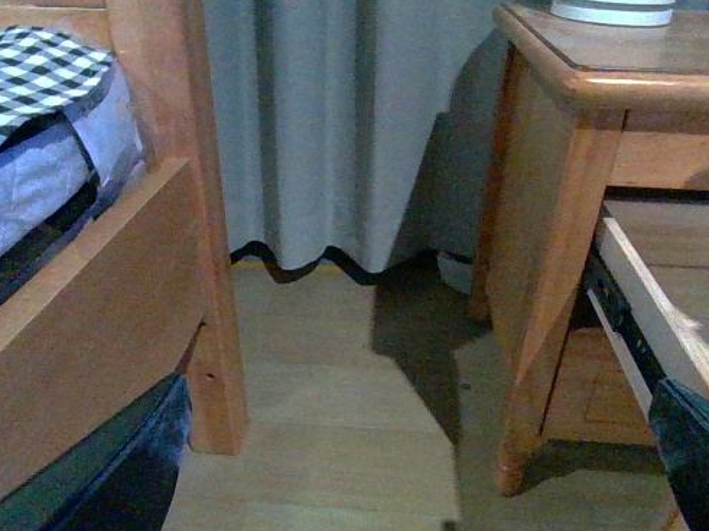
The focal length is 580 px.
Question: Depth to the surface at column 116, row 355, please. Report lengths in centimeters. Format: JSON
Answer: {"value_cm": 39.4}

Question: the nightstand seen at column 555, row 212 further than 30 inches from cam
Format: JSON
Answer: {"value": false}

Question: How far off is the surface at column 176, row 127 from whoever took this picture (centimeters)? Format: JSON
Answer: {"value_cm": 49.9}

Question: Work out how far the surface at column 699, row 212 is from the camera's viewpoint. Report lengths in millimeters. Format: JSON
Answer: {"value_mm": 460}

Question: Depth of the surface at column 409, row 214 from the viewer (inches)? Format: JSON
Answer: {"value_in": 39.0}

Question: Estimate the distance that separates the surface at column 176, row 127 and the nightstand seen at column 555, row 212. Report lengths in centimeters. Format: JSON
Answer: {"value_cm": 32.6}

